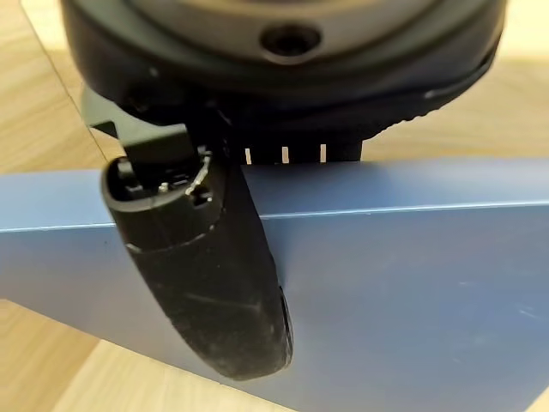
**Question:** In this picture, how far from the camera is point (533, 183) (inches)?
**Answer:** It's roughly 3.3in from the lens.

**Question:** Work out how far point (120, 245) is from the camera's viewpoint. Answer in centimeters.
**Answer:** I'd say 10.3cm.

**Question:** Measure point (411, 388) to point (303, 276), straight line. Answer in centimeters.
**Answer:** I'd say 11.4cm.

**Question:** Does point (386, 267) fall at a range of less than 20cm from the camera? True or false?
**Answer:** true

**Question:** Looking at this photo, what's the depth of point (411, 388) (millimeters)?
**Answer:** About 153mm from the camera.

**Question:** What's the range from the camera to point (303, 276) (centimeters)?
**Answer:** 10.5cm or so.

